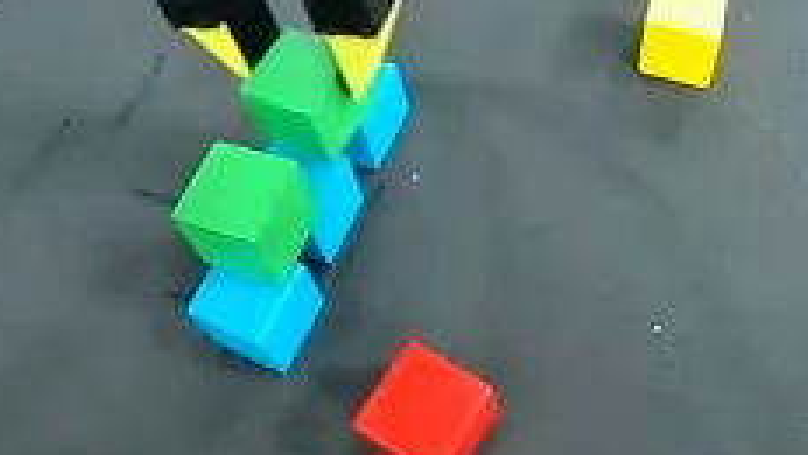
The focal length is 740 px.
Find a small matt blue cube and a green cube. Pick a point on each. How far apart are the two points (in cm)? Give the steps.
Small matt blue cube: pixel (264, 320), depth ≈ 22.6 cm
Green cube: pixel (246, 201), depth ≈ 21.5 cm
Gap in the image plane ≈ 3.7 cm
Depth gap = 22.6 - 21.5 = 1.1 cm
Total distance = √(gap in the image plane² + depth gap²) = √(3.7² + 1.1²) = 3.9 cm
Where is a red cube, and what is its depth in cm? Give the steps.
Location: (424, 411)
Opposite edges: (382, 381), (478, 445)
Size in the image = √((478 - 382)² + (445 - 381)²) = 115 px
True size ≈ 3.3 cm
Depth = focal length × true size / size in the image = 740 × 3.3 / 115 = 21.2 cm
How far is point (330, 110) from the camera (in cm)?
23.6
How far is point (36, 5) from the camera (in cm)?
37.9
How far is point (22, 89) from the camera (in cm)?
34.5
